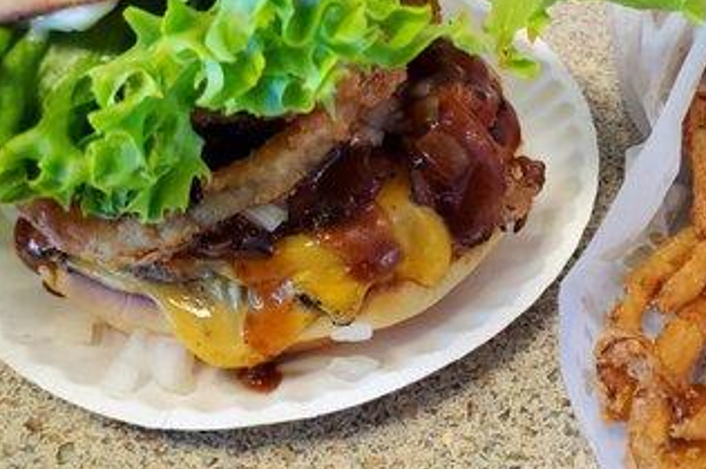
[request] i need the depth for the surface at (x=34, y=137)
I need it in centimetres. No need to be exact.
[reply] approximately 37 centimetres
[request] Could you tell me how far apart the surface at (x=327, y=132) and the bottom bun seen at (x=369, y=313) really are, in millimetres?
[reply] approximately 48 millimetres
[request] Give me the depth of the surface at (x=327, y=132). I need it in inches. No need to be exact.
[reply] approximately 16 inches
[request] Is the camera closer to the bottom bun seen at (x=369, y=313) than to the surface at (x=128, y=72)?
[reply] no
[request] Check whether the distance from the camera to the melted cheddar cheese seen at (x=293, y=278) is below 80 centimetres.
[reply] yes
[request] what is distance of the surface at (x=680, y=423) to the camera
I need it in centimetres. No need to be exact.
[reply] approximately 39 centimetres
